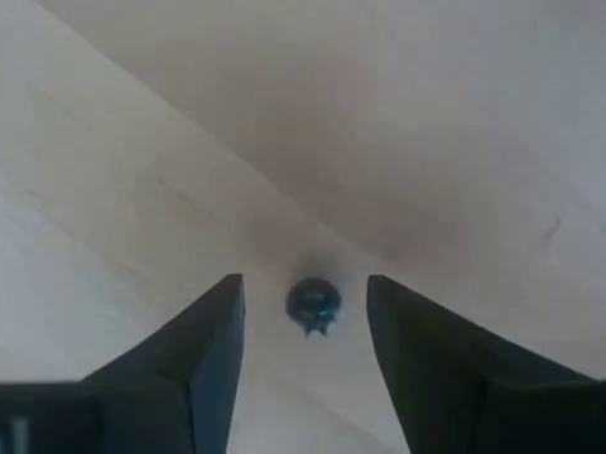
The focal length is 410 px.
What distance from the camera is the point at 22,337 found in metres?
0.12

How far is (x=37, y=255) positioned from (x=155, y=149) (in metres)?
0.05

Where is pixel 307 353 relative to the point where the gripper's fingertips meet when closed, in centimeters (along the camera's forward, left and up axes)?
(1.6, 0.2, -2.0)

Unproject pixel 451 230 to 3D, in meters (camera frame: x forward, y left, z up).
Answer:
(0.114, -0.040, -0.001)

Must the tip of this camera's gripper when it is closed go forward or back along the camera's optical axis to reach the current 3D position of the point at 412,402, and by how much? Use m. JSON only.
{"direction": "back", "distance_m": 0.030}

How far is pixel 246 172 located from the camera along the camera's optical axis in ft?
0.36

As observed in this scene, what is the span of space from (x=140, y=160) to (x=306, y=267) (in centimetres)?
5.4

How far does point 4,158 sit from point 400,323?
0.362 ft

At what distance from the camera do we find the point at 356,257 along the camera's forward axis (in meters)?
0.12

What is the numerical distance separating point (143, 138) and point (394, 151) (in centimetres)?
6.5

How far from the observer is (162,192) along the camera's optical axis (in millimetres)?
110

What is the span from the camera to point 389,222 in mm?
113

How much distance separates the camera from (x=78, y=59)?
9.9 cm

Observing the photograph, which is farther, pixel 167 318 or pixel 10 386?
pixel 167 318

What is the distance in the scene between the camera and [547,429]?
44mm

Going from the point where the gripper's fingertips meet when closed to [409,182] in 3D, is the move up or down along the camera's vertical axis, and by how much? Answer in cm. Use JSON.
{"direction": "up", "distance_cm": 3.0}

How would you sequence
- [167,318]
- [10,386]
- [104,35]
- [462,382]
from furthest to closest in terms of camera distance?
[167,318], [104,35], [462,382], [10,386]

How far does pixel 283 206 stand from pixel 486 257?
0.06m

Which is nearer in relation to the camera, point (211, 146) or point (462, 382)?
point (462, 382)

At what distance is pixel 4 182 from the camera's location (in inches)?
4.28

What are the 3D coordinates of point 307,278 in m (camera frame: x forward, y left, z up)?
(0.116, -0.001, -0.014)

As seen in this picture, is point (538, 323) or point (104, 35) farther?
point (538, 323)

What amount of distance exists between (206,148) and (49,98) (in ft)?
0.14

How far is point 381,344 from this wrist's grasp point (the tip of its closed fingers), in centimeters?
2.2

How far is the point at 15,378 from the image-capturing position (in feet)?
0.42

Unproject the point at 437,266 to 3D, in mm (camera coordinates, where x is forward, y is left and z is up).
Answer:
(117, -37, -11)

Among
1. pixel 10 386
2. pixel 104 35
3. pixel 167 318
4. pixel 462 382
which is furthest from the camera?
pixel 167 318
